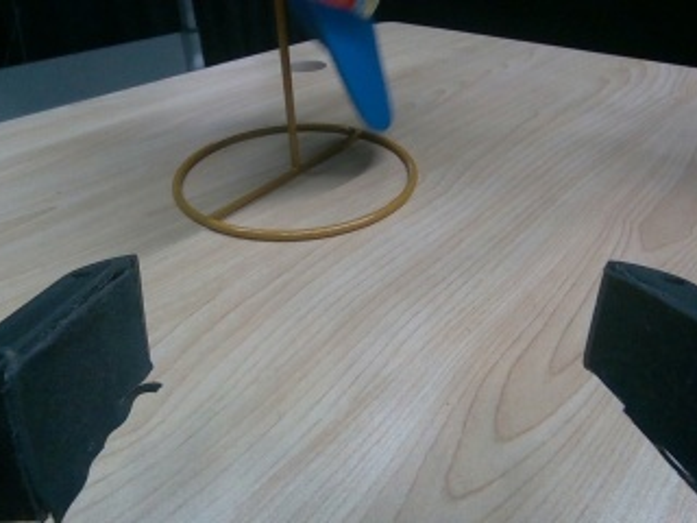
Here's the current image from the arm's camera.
Pixel (465,439) is how far from the camera?
Options: 16 cm | 9 cm

16 cm

What distance separates pixel (408,358) from the camera?
Options: 28 cm | 19 cm

19 cm

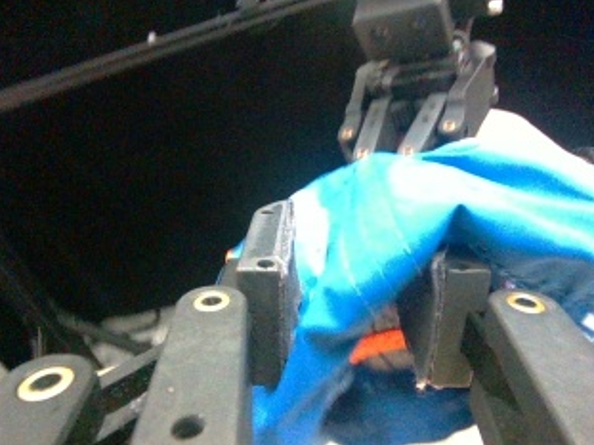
Pixel (84,144) is how far from the camera?
Options: 122 cm | 31 cm | 62 cm | 241 cm

122 cm

What distance separates pixel (444,365) from the camera?
Options: 13 cm | 3 cm | 5 cm | 8 cm

8 cm

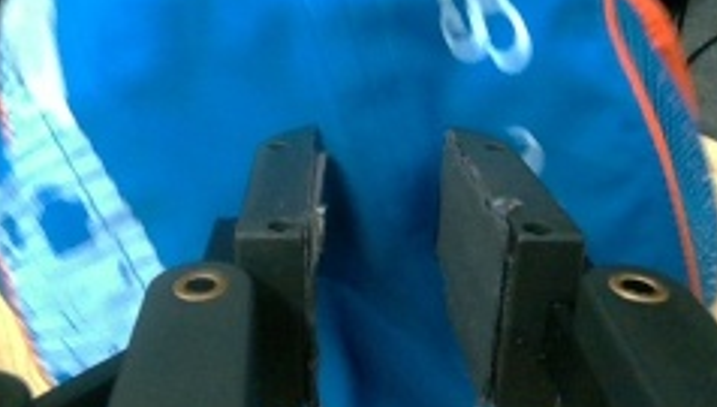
Pixel (408,55) is how far from the camera?
Options: 6 cm | 12 cm

12 cm

What distance separates pixel (146,260) from the camera?
Options: 12 cm | 26 cm

12 cm

